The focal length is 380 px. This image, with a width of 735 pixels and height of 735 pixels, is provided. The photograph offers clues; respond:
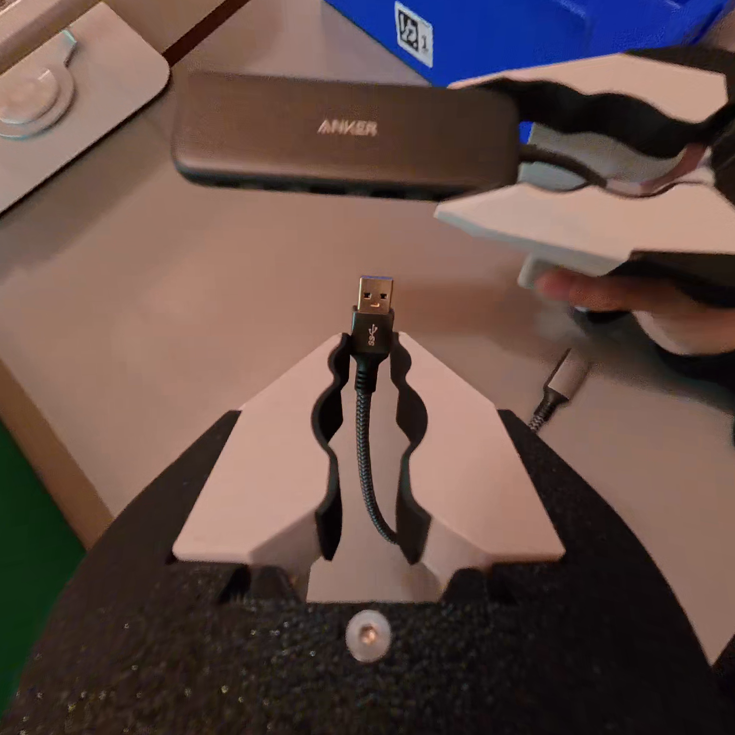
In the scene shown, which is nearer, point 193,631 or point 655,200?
point 193,631

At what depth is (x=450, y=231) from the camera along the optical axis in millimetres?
281

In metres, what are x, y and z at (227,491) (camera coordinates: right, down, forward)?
(-0.027, 0.025, 0.074)

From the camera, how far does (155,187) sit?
0.320 metres

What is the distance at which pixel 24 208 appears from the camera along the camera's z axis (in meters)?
0.328

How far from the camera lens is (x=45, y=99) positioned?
1.117 feet

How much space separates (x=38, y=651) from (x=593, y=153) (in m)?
0.219

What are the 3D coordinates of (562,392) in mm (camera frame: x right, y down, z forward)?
(122, 16, 232)

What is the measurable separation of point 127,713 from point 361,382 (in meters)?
0.120

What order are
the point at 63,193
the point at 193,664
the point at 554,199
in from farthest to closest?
the point at 63,193
the point at 554,199
the point at 193,664

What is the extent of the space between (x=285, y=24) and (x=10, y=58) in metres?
0.220

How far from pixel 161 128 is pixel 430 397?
37.3 cm

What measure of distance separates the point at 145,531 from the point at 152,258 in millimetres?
291

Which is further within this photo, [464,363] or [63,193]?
[63,193]

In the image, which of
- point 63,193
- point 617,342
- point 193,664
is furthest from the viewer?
point 63,193

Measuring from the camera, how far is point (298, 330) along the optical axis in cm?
27.2

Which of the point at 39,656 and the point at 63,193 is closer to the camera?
the point at 39,656

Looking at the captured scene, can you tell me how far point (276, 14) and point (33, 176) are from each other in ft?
0.850

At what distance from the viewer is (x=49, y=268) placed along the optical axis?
308mm

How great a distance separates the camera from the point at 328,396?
0.101 meters

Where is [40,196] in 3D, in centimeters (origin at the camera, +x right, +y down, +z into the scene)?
(-27.8, -14.5, 32.9)

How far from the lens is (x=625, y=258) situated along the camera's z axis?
123mm

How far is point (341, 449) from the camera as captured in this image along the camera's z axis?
0.809 feet
